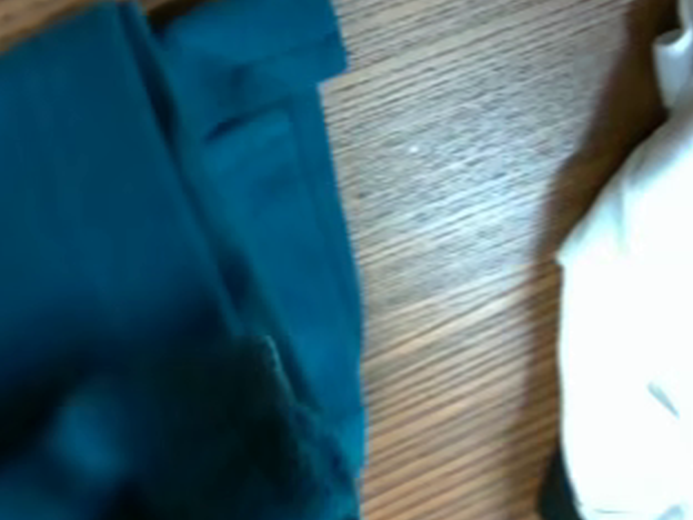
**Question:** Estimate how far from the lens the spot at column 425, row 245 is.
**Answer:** 0.216 m

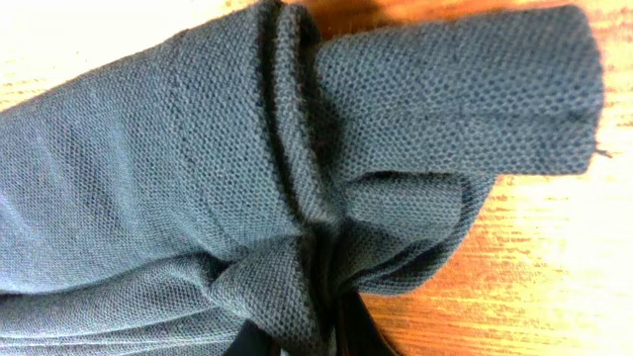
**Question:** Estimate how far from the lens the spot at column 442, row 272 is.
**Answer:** 0.085 m

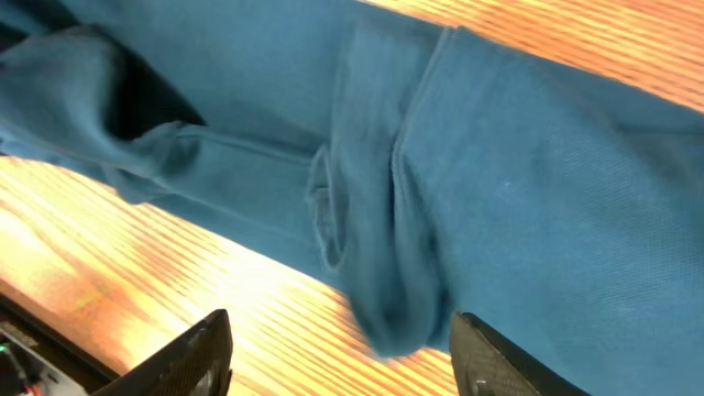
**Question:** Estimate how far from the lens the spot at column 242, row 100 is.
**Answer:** 0.218 m

